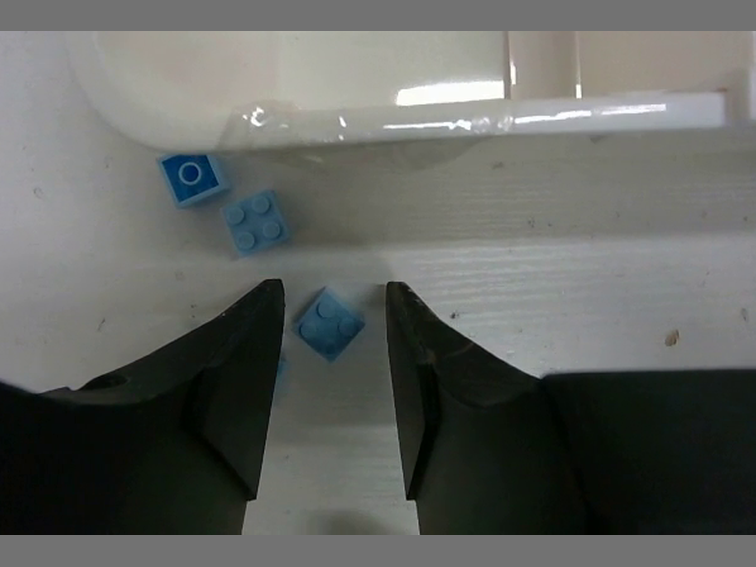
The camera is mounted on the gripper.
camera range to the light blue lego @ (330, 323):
5.9 inches.
